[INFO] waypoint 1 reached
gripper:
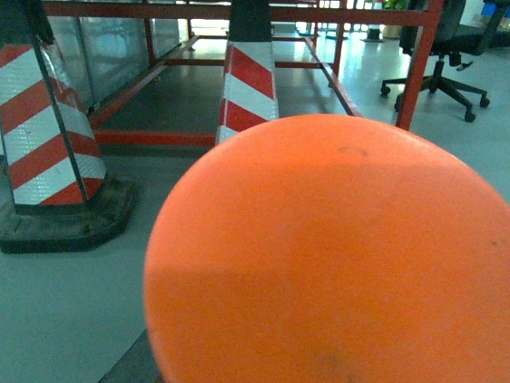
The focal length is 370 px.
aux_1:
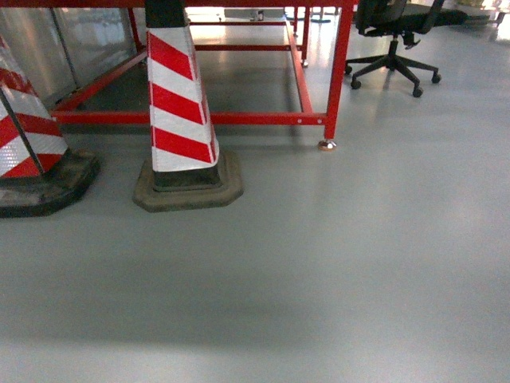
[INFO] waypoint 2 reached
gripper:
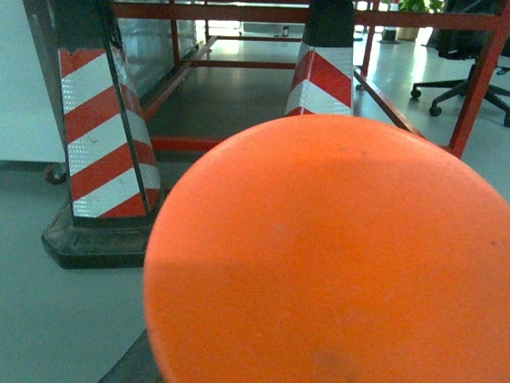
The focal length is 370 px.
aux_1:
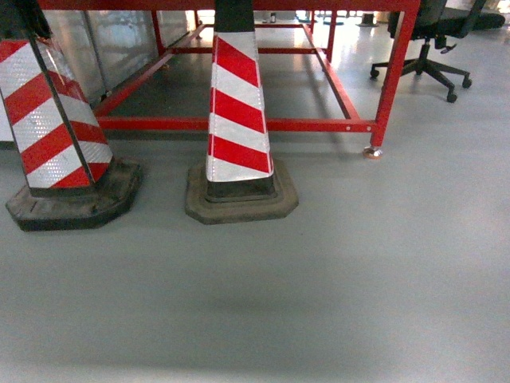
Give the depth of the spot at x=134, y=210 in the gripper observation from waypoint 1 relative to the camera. approximately 118.1 cm
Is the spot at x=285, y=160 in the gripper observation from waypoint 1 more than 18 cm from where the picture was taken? no
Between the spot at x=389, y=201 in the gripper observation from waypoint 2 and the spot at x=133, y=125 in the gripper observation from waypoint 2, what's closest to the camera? the spot at x=389, y=201 in the gripper observation from waypoint 2
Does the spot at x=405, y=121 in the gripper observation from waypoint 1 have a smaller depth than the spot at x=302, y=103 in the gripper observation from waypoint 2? no
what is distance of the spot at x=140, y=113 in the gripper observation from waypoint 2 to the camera approximately 95.1 cm
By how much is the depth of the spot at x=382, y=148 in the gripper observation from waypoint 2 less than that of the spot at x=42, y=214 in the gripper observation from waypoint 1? 91.7 cm
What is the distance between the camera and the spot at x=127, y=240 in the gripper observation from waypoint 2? approximately 93.3 cm
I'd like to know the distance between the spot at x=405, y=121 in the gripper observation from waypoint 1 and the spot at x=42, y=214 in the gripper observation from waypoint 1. approximately 118.2 cm
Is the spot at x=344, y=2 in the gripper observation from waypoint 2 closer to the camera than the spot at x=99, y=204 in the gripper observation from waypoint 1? yes
